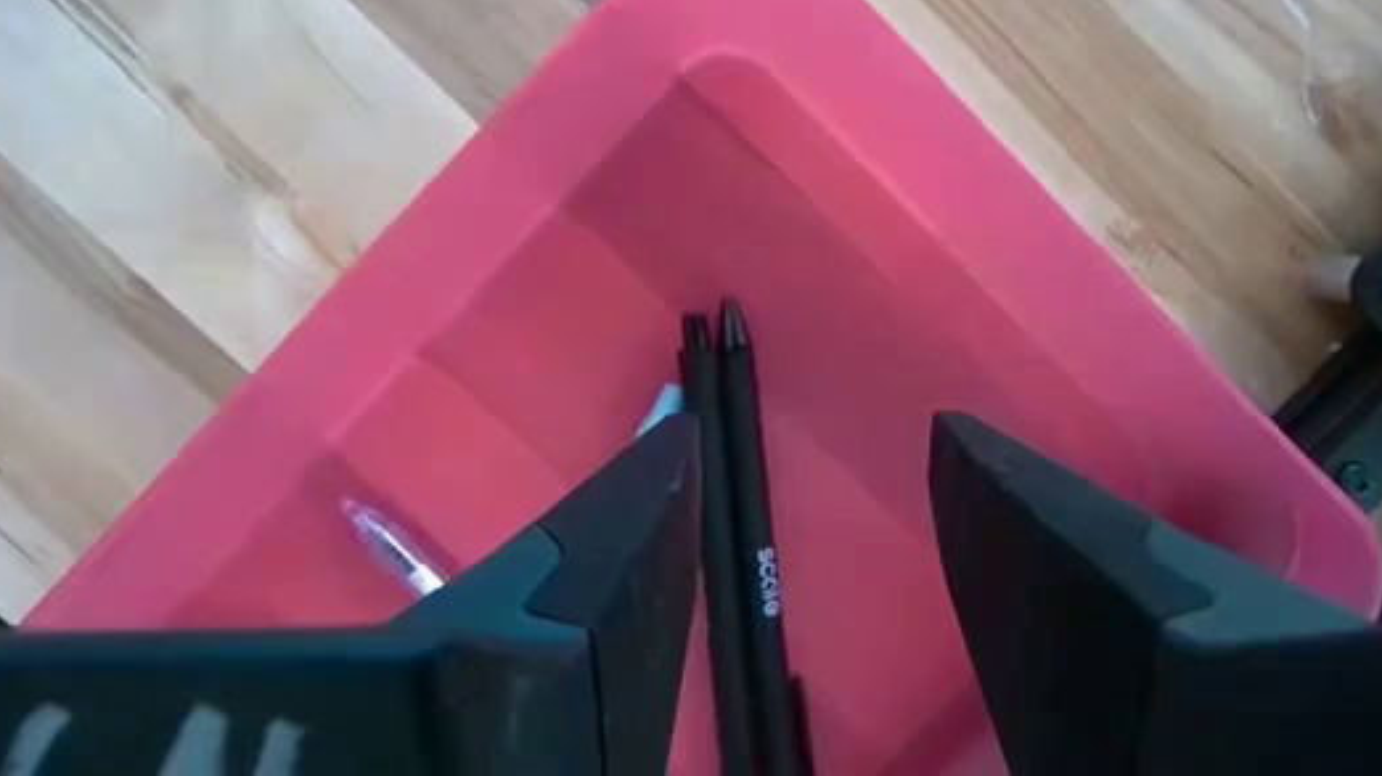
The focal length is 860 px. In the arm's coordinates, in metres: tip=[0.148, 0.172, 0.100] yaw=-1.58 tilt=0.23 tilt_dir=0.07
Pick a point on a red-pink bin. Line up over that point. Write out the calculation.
Red-pink bin: at (755, 274)
Going straight down, the gripper lands at: (795, 317)
Offset right in the image ~ -0.010 m
Offset up in the image ~ 0.012 m
Image right, in the arm's axes = (cos(yaw), sin(yaw)) = (cos(-1.58), sin(-1.58)) = (-0.009, -1.000)
Image up, in the arm's axes = (-sin(yaw), cos(yaw)) = (1.000, -0.009)
Move = offset right * image right + offset up * image up = -0.010 * (-0.009, -1.000) + 0.012 * (1.000, -0.009) = (0.012, 0.010) m
Goal = tip + move = (0.148, 0.172) + (0.012, 0.010) = (0.160, 0.182) m
Distance to move = sqrt(0.012**2 + 0.010**2) = 0.016 m
Lined up before the move (within 0.02 m)? 0.016 < 0.02, so yes
